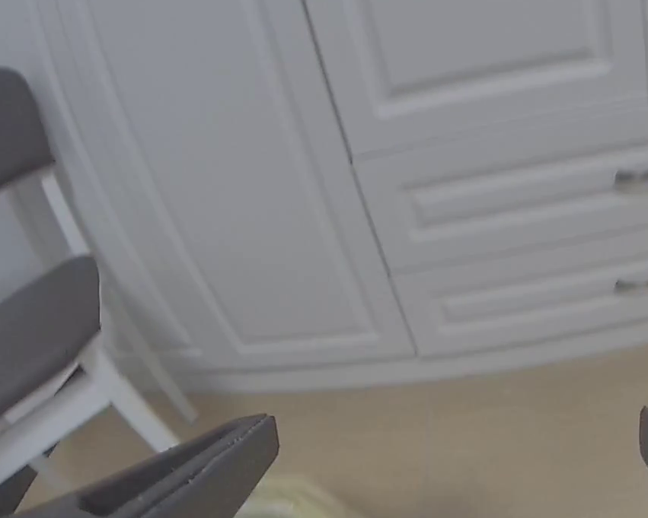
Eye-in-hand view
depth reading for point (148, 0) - 479 mm
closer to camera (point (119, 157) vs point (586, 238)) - point (586, 238)
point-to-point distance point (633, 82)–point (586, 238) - 227 mm
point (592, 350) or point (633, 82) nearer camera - point (633, 82)
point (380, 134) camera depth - 485 mm
